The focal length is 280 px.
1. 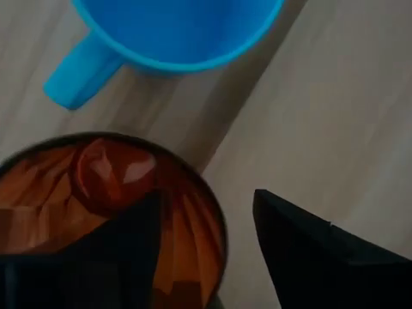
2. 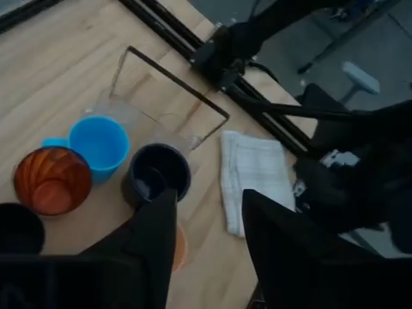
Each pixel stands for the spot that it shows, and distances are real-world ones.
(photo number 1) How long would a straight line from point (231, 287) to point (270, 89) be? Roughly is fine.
136 mm.
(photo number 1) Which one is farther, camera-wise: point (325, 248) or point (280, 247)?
Point (280, 247).
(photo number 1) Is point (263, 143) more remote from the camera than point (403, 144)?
Nope.
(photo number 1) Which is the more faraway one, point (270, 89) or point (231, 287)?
Point (231, 287).
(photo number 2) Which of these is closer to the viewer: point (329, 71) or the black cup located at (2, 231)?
The black cup located at (2, 231).
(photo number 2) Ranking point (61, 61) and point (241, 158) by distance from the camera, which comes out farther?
Point (241, 158).
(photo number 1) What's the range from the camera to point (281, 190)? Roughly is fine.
186 mm.
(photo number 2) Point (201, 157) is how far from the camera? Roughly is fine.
648 mm.
